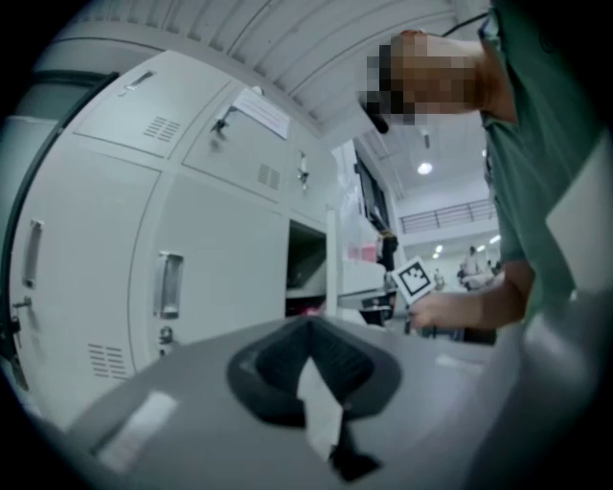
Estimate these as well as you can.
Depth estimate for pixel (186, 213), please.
Roughly 216 mm from the viewpoint.
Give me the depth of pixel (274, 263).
Around 346 mm.
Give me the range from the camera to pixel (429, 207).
Pixel (429, 207) sits about 4951 mm away.
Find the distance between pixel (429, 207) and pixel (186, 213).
That's roughly 7395 mm.
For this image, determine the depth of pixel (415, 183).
It's roughly 5219 mm from the lens.
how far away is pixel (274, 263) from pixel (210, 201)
roughly 200 mm
